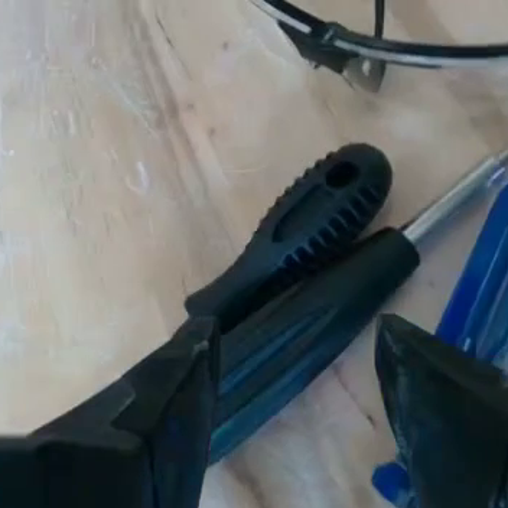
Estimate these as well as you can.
| fingertips → the black-and-blue screwdriver handle @ column 286, row 339 (cm) | 3 |
| the ribbed black handle @ column 315, row 202 left/right from fingers (cm; count right as positive) | +1 |
| forward reach from the fingertips to the ribbed black handle @ column 315, row 202 (cm) | 5 |
